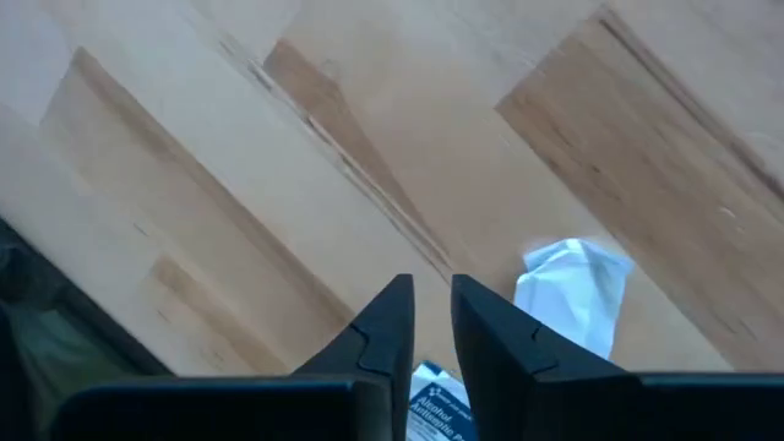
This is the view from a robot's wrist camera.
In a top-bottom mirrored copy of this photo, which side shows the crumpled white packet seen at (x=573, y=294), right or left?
right
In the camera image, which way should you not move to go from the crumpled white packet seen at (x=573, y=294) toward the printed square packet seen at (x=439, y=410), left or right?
right
